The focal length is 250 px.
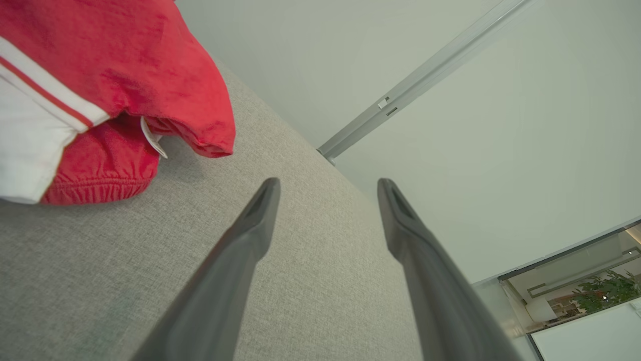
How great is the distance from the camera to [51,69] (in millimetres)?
124

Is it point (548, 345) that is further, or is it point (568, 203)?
point (548, 345)

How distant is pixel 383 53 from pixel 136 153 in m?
0.62

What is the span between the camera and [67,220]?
0.14 meters

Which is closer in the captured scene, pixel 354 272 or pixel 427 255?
pixel 427 255

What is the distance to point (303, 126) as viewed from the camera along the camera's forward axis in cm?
75.4

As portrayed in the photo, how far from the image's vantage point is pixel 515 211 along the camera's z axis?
890 millimetres

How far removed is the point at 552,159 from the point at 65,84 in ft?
3.56

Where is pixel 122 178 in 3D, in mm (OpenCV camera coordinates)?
(-117, 3, 142)

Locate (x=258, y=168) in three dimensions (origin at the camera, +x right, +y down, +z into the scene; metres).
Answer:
(-0.071, -0.006, 0.284)

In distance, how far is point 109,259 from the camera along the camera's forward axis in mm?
141

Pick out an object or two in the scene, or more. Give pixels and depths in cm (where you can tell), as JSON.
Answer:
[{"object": "plant", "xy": [601, 293]}, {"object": "garment", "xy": [125, 70], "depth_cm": 13.9}]

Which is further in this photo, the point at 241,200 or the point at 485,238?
the point at 485,238

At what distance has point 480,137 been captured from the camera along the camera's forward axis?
0.74 metres

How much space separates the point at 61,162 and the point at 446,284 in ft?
0.59

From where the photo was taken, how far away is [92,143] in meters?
0.14

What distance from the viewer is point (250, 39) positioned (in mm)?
625

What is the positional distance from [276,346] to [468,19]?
732 mm
